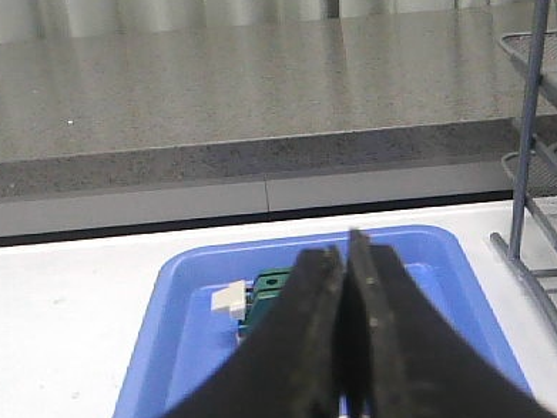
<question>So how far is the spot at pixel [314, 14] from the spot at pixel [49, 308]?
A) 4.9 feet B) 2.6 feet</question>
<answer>B)</answer>
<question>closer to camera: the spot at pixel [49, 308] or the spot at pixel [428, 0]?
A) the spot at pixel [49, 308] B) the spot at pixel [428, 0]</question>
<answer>A)</answer>
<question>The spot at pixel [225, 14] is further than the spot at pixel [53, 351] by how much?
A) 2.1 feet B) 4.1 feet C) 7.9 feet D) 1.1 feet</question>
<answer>A)</answer>
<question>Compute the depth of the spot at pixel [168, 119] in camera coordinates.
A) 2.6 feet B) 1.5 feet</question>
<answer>A)</answer>
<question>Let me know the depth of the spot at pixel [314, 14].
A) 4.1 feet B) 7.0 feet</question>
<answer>A)</answer>
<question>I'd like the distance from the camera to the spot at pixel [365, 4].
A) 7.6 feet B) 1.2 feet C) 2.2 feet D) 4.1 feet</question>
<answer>D)</answer>
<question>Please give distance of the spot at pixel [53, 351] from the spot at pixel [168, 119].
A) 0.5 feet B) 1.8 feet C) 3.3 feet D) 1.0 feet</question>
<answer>D)</answer>
